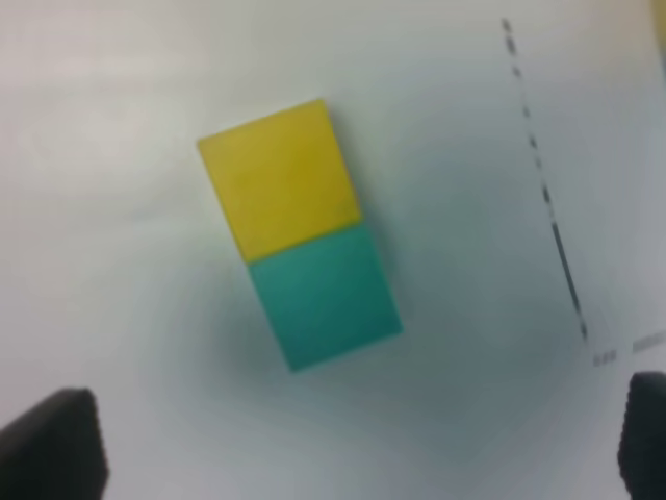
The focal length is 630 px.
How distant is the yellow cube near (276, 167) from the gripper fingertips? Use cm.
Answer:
roughly 11.6 cm
